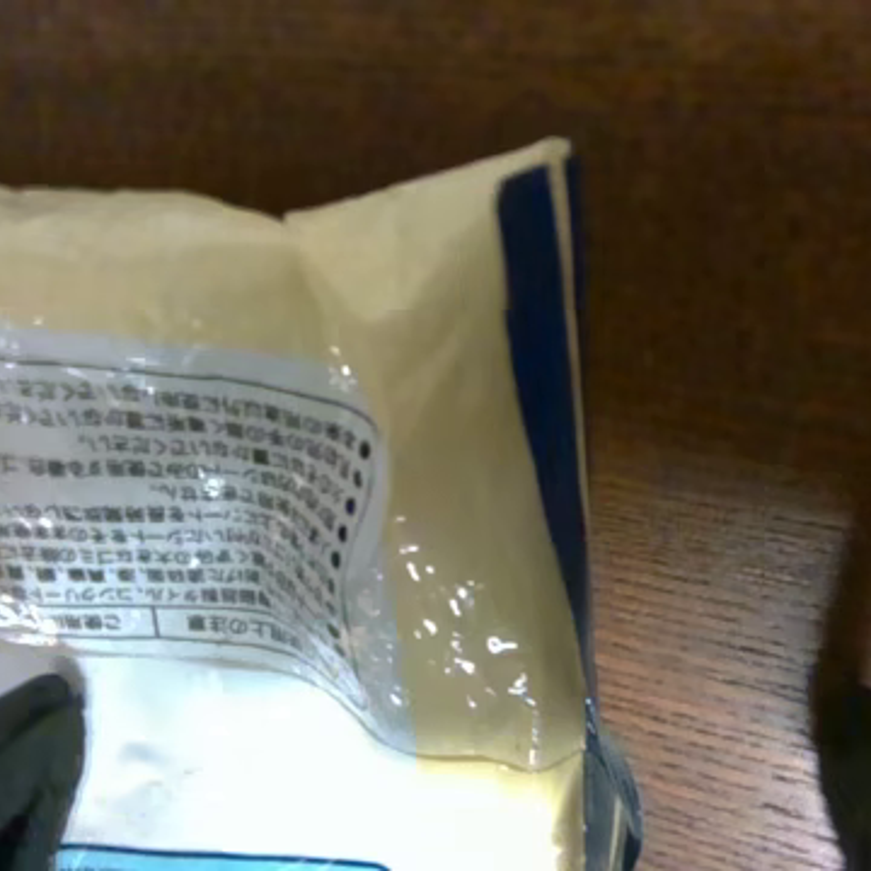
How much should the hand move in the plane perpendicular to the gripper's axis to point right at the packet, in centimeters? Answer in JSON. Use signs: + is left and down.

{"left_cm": 2.9, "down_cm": -3.9}

